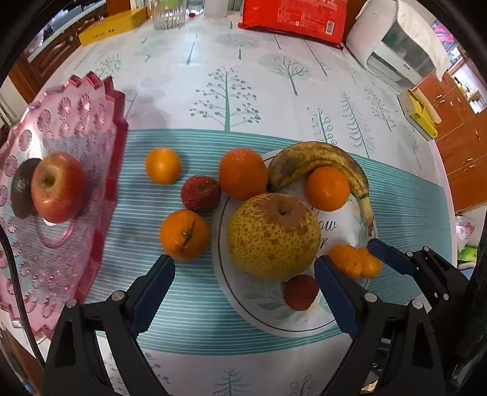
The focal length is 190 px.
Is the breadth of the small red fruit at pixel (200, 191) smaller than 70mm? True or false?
True.
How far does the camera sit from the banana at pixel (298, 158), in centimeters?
16.8cm.
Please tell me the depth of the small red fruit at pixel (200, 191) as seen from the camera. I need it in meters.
0.148m.
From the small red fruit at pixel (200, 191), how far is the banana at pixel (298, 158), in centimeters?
9.5cm.
